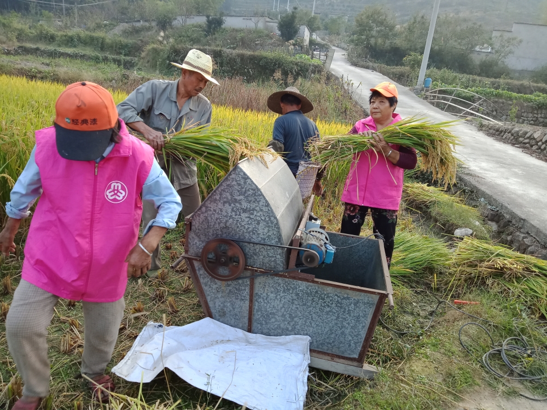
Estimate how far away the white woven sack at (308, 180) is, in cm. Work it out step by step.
Endpoints: (312, 161), (302, 200)
Physical size: about 34.2 cm
Apparent size = sqrt((312 - 302)^2 + (200 - 161)^2) = 40 px
Focal length: about 370 px
Distance = focal length * physical size / apparent size = 370 * 34.2 / 40 = 316.4 cm
